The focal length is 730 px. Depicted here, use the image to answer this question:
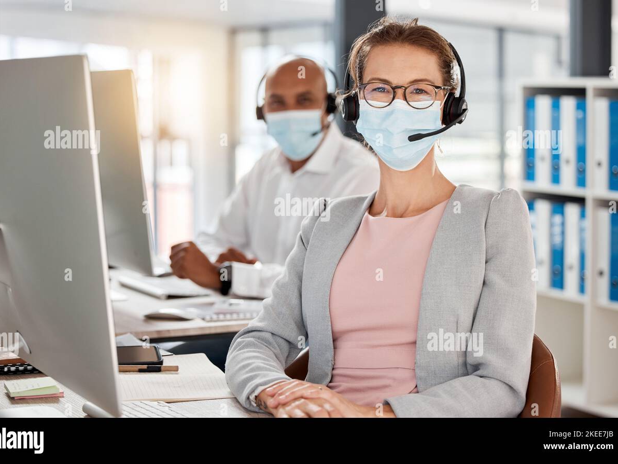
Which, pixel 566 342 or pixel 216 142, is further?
pixel 216 142

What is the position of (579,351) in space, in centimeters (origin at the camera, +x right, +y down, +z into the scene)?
(126, 56, 344)

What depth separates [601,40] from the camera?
351cm

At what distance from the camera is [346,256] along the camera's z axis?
1.41m

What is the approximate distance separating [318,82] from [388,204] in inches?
46.1

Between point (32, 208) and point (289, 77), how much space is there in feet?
5.18

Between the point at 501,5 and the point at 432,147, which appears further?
the point at 501,5

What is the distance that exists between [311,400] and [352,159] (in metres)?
1.54

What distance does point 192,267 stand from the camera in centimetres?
223

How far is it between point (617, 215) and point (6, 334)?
2.47 meters

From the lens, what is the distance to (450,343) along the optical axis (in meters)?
1.25

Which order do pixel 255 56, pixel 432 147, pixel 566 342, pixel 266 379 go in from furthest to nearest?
pixel 255 56
pixel 566 342
pixel 432 147
pixel 266 379

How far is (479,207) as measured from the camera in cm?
131

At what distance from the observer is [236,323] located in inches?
74.4

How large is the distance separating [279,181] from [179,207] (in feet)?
18.0

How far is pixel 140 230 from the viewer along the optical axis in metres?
1.67

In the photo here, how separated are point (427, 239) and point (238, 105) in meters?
7.26

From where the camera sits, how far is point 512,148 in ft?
26.6

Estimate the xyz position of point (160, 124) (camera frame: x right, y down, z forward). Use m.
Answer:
(-1.63, -1.18, 8.06)

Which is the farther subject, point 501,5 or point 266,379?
point 501,5

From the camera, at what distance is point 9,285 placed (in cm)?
115

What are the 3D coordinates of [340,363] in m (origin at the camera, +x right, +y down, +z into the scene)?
(0.06, 0.24, 1.36)
